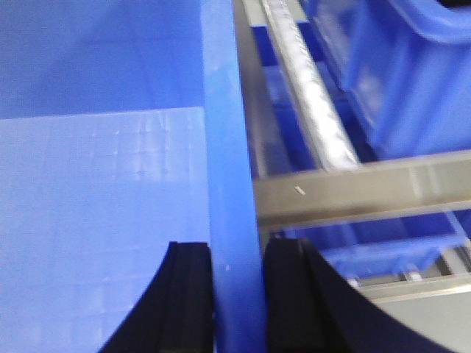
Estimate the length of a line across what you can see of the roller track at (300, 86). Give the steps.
Actual size ≈ 4.6 cm
Edge pixels: (289, 92), (321, 78)
Size in the image = √((321 − 289)² + (92 − 78)²) = 35 px
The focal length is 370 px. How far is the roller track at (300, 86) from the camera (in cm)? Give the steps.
Distance from the camera = focal length × actual size / size in the image = 370 × 4.6 / 35 = 48.6 cm
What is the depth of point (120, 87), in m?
0.304
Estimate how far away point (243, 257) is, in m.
0.105
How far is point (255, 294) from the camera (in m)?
0.098
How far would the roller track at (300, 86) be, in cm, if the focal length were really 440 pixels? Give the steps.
Distance from the camera = focal length × actual size / size in the image = 440 × 4.6 / 35 = 57.8 cm
